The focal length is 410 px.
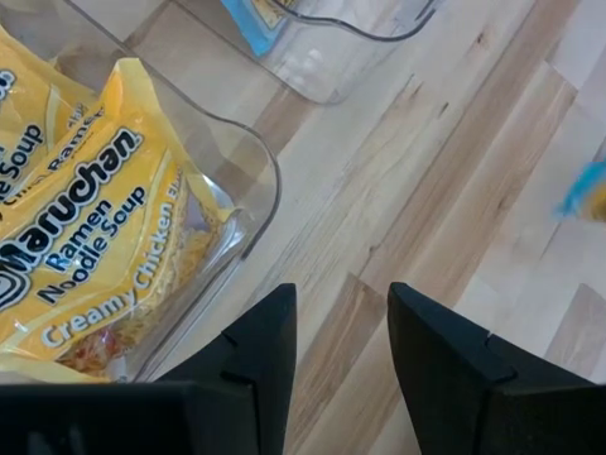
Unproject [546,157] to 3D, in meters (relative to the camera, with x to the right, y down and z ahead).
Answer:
(0.210, -0.061, 0.352)

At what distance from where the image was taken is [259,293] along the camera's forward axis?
279mm

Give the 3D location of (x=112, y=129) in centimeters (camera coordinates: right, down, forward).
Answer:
(-8.5, -4.4, 18.3)

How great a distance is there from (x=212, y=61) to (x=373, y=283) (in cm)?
19.9

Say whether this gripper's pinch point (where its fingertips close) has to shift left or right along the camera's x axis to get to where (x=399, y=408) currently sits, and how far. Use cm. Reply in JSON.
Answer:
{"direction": "right", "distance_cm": 5.9}

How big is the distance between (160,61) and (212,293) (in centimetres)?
16.6

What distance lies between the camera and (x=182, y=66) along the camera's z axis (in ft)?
0.95

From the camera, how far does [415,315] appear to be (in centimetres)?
8.4

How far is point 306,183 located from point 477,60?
193 mm

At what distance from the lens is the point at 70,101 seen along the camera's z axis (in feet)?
0.68

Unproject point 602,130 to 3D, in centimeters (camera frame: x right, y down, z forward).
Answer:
(27.4, -8.8, 37.0)

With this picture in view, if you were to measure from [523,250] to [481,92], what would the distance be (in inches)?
5.39

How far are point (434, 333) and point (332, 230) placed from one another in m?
0.22

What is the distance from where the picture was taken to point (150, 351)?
25.7cm

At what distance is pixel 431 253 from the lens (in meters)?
0.31

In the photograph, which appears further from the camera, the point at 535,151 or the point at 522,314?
the point at 535,151

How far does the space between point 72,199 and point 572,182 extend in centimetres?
38.0

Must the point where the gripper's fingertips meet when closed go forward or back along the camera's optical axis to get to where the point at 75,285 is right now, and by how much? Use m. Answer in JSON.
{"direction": "forward", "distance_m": 0.066}

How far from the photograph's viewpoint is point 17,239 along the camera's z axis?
0.507ft

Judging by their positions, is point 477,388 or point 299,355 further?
point 299,355

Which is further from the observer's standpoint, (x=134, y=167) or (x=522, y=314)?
(x=522, y=314)

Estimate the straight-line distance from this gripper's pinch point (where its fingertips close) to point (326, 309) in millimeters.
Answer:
183

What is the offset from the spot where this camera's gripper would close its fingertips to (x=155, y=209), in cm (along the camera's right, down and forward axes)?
(-8.4, -2.9, 9.4)

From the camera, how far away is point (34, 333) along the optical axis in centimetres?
16.8

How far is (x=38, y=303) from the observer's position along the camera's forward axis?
0.547 ft

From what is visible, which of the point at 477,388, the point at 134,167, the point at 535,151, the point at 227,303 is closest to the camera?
the point at 477,388

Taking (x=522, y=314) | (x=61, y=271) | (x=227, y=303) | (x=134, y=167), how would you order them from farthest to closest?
(x=522, y=314), (x=227, y=303), (x=134, y=167), (x=61, y=271)
